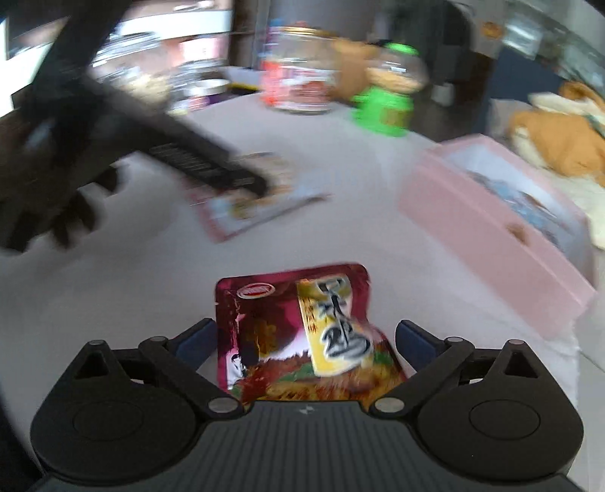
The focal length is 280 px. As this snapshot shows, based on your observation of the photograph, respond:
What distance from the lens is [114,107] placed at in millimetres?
88

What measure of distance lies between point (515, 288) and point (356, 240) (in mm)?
145

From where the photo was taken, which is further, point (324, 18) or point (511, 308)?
point (324, 18)

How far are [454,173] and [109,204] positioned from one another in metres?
0.297

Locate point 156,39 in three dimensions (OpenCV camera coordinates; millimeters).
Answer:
(-356, -511, 453)

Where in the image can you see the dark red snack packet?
(299, 333)

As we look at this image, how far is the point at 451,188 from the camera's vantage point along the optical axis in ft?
0.675

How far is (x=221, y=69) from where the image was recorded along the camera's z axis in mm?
586

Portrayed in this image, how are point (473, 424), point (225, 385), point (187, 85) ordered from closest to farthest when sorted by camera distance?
point (473, 424)
point (225, 385)
point (187, 85)

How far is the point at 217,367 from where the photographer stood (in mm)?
115

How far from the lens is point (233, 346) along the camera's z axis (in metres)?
0.121

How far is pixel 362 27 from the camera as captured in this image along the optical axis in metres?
3.111

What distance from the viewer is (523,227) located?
6.62 inches

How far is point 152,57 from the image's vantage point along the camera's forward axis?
0.483 metres

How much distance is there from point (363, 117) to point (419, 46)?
1.031 meters

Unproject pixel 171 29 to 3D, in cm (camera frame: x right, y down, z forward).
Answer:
(-93.9, -156.7, 132.4)

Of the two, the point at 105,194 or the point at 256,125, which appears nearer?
the point at 105,194
